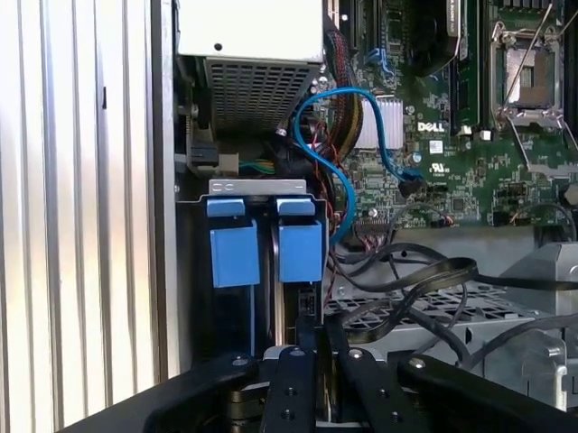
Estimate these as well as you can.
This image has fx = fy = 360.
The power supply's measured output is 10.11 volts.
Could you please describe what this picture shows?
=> A black gripper reaches into an open computer case with a green circuit board, blue plastic parts and many cables, next to a ribbed metallic surface.
In this photo, does the blue fitting at pixel (x=235, y=252) lie less than 230 millimetres from the point the shot was taken from?
=> yes
What's the camera depth reading for the blue carrier at pixel (x=301, y=250)? No need to be exact.
=> about 165 millimetres
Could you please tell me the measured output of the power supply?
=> 10.11 volts
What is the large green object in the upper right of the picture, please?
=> A computer motherboard
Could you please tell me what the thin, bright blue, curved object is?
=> A blue cable
